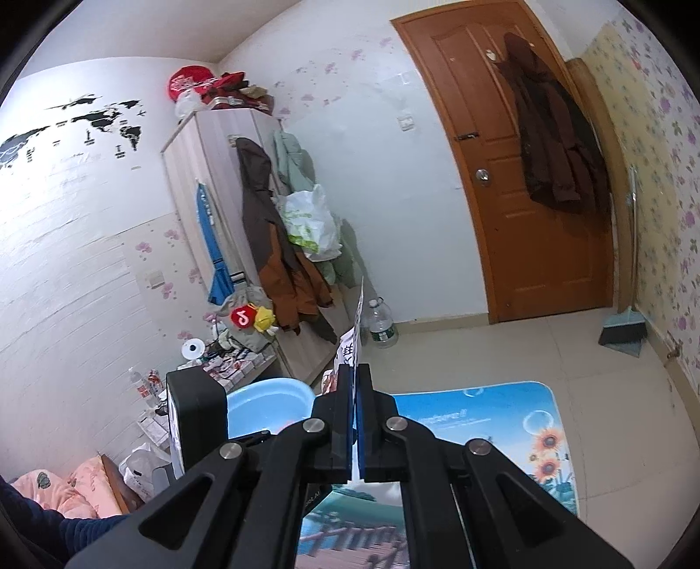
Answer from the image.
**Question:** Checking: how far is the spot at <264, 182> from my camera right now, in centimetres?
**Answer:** The depth is 115.8 centimetres.

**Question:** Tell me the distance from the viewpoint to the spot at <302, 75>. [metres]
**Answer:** Around 1.325 metres.

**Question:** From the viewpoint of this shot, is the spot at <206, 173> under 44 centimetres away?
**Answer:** No.

